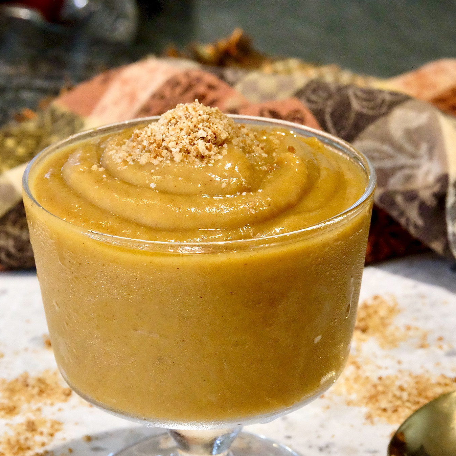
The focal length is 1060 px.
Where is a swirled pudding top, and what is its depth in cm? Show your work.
Pixel: (197, 180)
Edge pixels: (29, 180), (367, 178)
Apparent span = sqrt((367 - 29)^2 + (180 - 178)^2) = 338 px
Physical span ≈ 8.5 cm
Depth = focal length * physical span / apparent span = 1060 * 8.5 / 338 = 26.7 cm
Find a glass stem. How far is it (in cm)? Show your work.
Pixel: (204, 441)
Edge pixels: (175, 441), (235, 439)
Apparent span = sqrt((235 - 175)^2 + (441 - 439)^2) = 60 px
Physical span ≈ 1.8 cm
Depth = focal length * physical span / apparent span = 1060 * 1.8 / 60 = 31.8 cm
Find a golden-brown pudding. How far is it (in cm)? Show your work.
Pixel: (198, 265)
Edge pixels: (35, 252), (358, 277)
Apparent span = sqrt((358 - 35)^2 + (277 - 252)^2) = 324 px
Physical span ≈ 8.0 cm
Depth = focal length * physical span / apparent span = 1060 * 8.0 / 324 = 26.2 cm
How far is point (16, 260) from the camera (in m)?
0.41
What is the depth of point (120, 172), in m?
0.27
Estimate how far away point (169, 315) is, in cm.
25.5
